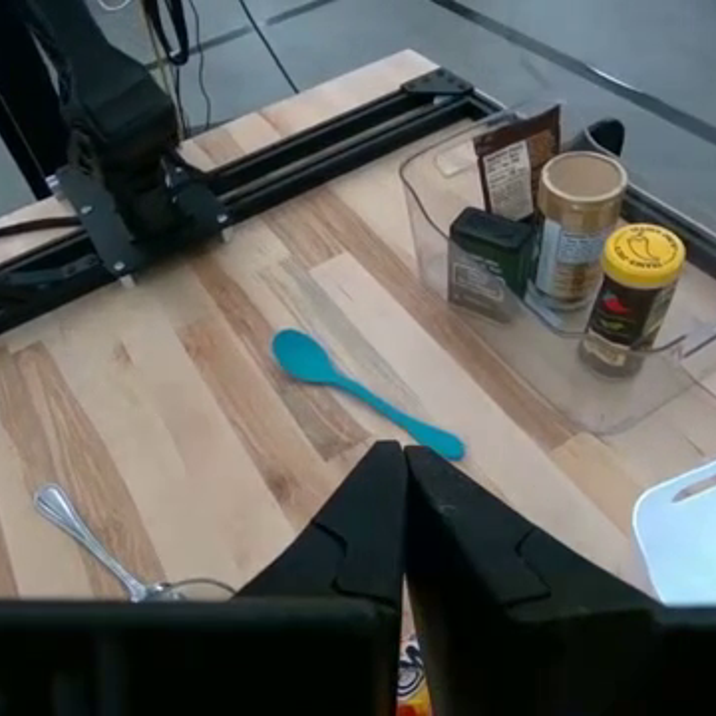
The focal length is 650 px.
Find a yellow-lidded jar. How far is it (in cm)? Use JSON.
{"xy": [643, 259], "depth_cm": 40.8}
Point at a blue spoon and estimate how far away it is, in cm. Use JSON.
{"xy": [301, 357], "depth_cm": 52.3}
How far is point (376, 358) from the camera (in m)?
0.524
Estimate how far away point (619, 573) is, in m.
0.398
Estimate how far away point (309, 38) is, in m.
2.932
